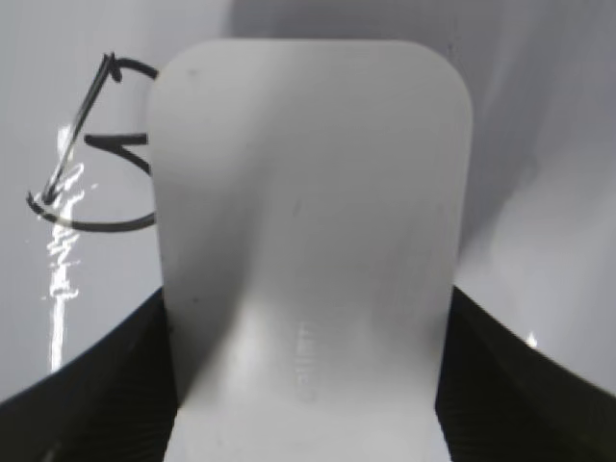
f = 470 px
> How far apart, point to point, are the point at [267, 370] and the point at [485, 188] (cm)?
8 cm
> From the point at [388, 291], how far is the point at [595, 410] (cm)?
4 cm
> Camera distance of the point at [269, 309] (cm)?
10 cm
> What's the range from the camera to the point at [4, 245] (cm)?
17 cm
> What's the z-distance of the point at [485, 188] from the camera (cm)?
14 cm
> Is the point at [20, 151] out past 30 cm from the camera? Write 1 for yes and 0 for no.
0
